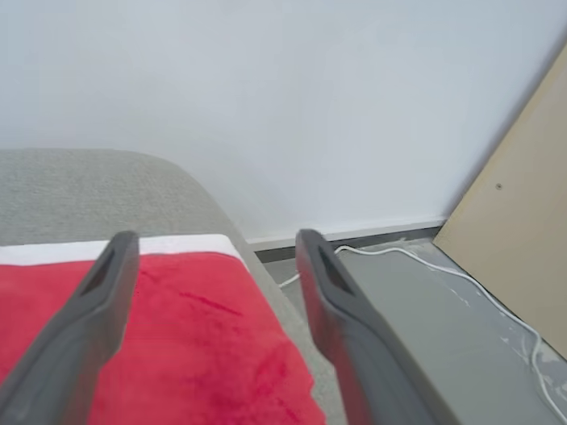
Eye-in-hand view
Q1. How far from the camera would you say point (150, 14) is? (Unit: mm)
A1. Approx. 423mm

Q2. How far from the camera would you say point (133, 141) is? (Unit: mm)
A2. Approx. 510mm

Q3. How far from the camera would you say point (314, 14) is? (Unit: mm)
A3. Approx. 539mm

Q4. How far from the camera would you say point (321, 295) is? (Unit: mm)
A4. Approx. 87mm

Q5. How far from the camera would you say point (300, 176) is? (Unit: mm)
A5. Approx. 718mm

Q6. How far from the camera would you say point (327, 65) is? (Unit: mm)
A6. Approx. 607mm

